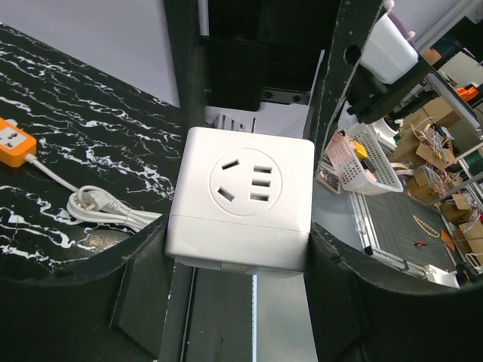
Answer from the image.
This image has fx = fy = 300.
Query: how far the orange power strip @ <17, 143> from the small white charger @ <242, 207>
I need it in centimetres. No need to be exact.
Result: Approximately 50 cm.
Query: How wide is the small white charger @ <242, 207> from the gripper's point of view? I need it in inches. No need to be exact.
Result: About 2 in.
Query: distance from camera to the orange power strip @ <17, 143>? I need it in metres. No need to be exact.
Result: 0.47 m.
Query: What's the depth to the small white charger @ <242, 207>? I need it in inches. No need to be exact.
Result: The camera is 5 in from the small white charger @ <242, 207>.
